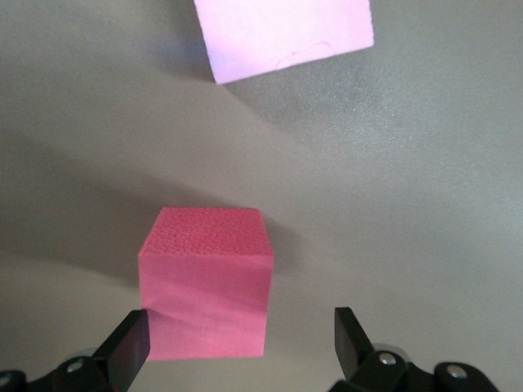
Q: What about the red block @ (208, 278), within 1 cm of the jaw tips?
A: No.
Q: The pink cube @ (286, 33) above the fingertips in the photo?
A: Yes.
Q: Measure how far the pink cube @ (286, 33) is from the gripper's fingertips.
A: Roughly 13.1 cm.
